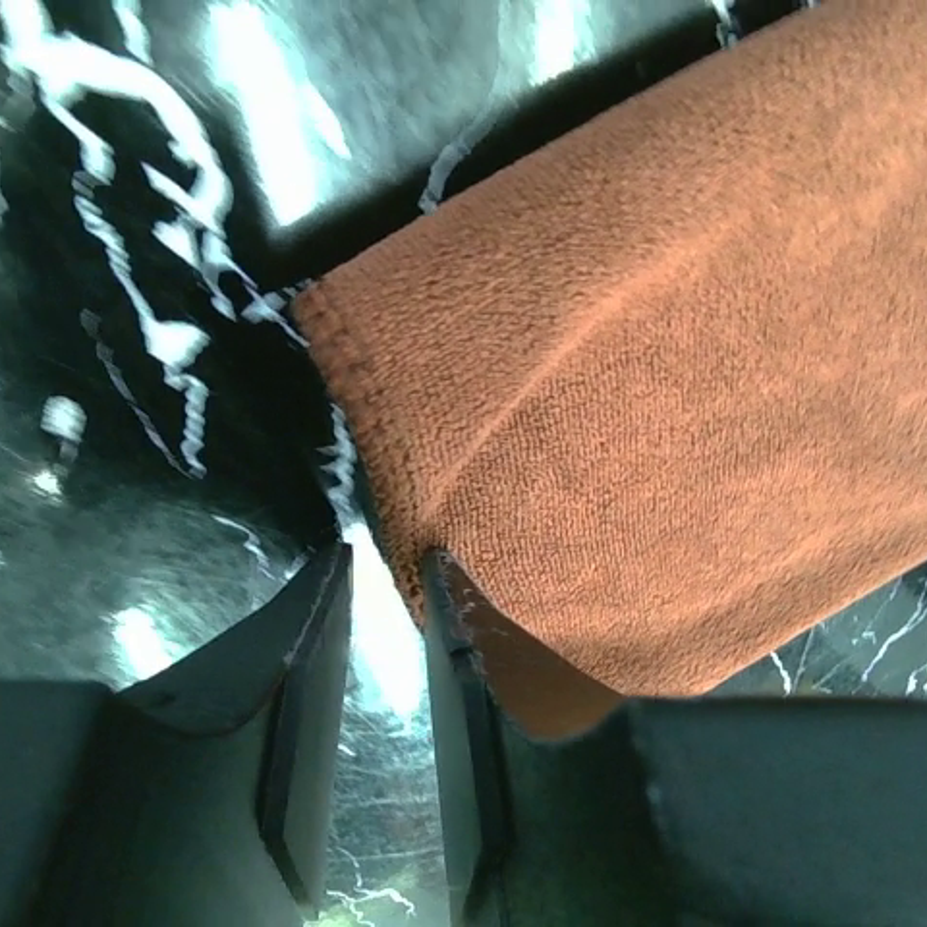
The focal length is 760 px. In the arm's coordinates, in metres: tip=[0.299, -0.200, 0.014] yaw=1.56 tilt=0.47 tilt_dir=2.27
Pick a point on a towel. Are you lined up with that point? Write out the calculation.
Towel: at (678, 348)
Spot straight below the gripper: (381, 568)
Offset right in the picture ≈ 0.057 m
Offset up in the picture ≈ 0.042 m
Picture right, in the arm's axes = (cos(yaw), sin(yaw)) = (cos(1.56), sin(1.56)) = (0.011, 1.000)
Picture up, in the arm's axes = (-sin(yaw), cos(yaw)) = (-1.000, 0.011)
Move = offset right × picture right + offset up × picture up = 0.057 × (0.011, 1.000) + 0.042 × (-1.000, 0.011) = (-0.041, 0.057) m
Target = tip + move = (0.299, -0.200) + (-0.041, 0.057) = (0.258, -0.143) m
Distance to move = √((-0.041)² + 0.057²) = 0.070 m
Lined up (within 0.02 m)? 0.070 ≥ 0.02, so no
